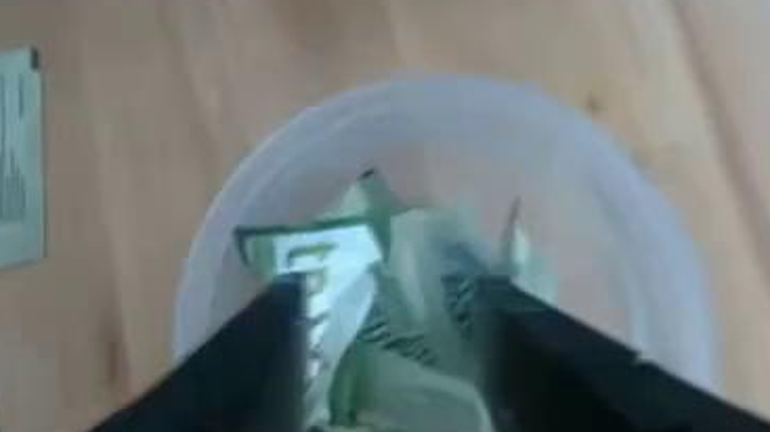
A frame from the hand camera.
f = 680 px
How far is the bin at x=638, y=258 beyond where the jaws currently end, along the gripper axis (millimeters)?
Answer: 78 millimeters
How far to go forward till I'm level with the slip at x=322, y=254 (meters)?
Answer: 0.026 meters
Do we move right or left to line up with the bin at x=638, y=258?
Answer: right
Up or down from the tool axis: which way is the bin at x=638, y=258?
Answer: down
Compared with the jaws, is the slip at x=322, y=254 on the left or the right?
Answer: left
